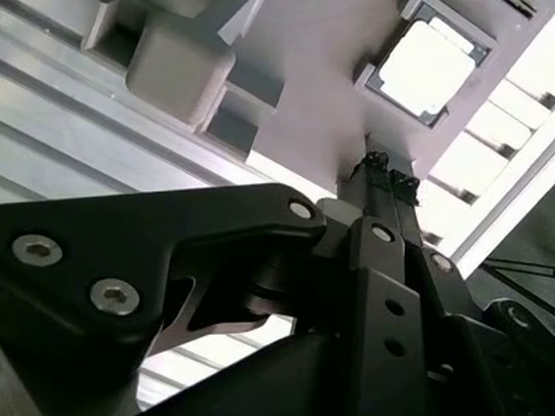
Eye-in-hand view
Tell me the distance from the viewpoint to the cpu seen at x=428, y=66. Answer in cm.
Roughly 30.0 centimeters from the viewpoint.
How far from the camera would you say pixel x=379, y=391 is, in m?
It's about 0.072 meters away.
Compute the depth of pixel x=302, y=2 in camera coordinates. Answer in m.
Approximately 0.307 meters.
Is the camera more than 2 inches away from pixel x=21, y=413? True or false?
true
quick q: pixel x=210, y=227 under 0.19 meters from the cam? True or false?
true
